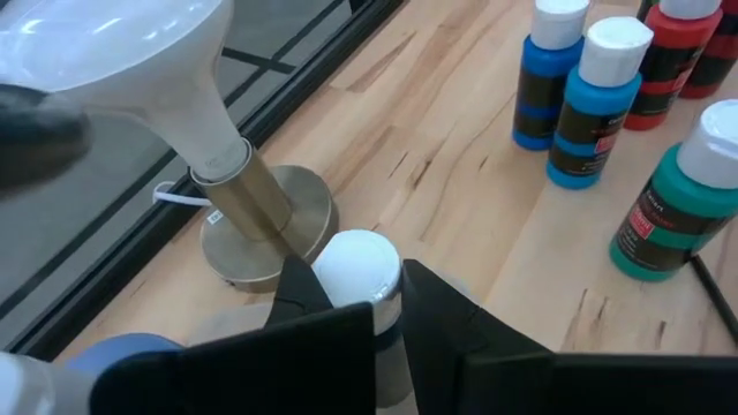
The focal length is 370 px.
1. Work out how far pixel (366, 378) is from the white-capped bottle at (359, 271). (Unit: metres) Answer in a sentence.
I get 0.036 m.
2. In this picture, how far from the camera is the white-capped bottle at (359, 271)? (Unit: metres) Answer in a sentence.
Its depth is about 0.102 m.
3. what depth is pixel (441, 263) at
(Unit: metres) Answer in a sentence.
The depth is 0.233 m.
